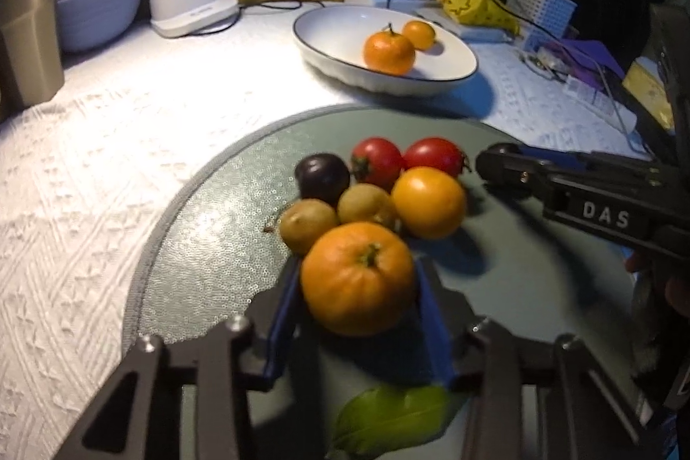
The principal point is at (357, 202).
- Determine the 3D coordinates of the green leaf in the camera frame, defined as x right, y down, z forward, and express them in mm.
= (11, 84, 90)
